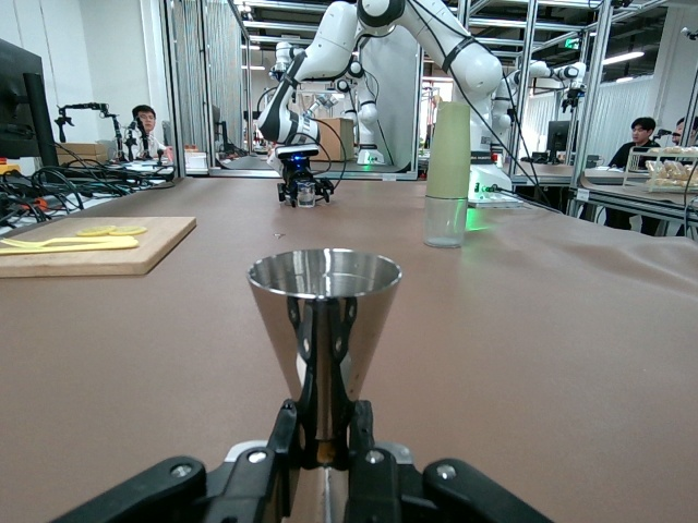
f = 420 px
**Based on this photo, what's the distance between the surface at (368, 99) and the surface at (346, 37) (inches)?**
My estimate is 73.7 in.

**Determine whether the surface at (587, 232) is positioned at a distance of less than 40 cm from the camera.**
Nope

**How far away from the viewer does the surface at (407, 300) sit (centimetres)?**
The camera is 47.3 cm from the surface at (407, 300).

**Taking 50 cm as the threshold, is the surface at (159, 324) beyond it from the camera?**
Nope

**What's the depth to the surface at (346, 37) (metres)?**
1.166 m.

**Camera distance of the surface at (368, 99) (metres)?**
Looks like 2.958 m.

